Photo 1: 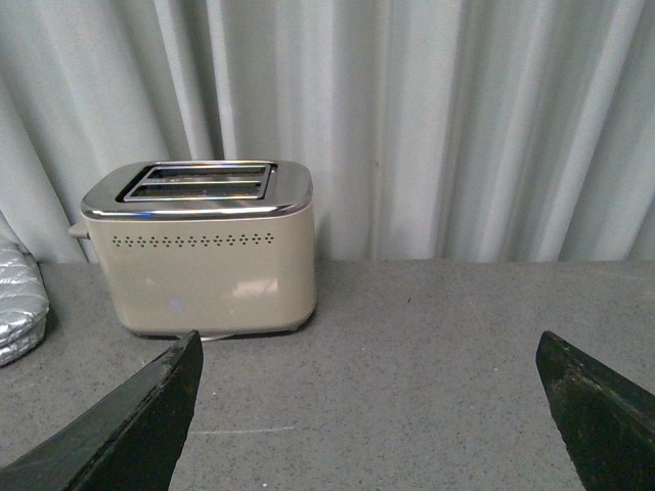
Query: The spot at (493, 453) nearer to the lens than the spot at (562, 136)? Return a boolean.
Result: True
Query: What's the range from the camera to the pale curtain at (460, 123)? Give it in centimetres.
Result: About 60.3 cm.
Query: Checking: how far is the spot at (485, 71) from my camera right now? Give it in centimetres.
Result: About 57.1 cm.
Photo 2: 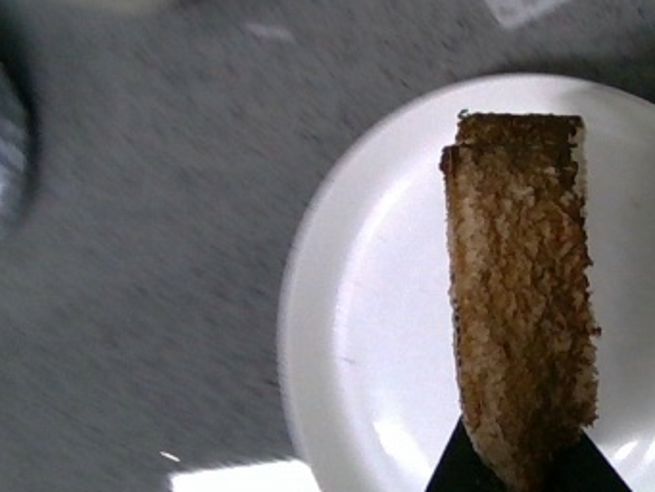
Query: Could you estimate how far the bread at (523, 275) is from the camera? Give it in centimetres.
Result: About 8.2 cm.
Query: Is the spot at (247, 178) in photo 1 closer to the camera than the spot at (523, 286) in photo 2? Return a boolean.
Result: False
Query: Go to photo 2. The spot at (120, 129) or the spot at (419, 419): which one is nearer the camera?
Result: The spot at (419, 419).
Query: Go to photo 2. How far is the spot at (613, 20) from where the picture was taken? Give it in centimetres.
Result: About 21.8 cm.
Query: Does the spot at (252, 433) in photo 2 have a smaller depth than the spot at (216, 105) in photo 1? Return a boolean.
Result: True
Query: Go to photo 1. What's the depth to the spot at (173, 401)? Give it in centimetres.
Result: About 8.3 cm.
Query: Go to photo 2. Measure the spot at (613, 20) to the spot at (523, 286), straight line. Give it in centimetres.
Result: About 16.6 cm.
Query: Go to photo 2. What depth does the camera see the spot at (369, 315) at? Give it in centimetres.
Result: About 28.0 cm.
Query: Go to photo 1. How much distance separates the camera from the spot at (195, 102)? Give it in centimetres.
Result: About 56.7 cm.
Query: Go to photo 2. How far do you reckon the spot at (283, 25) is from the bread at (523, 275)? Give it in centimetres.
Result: About 24.4 cm.
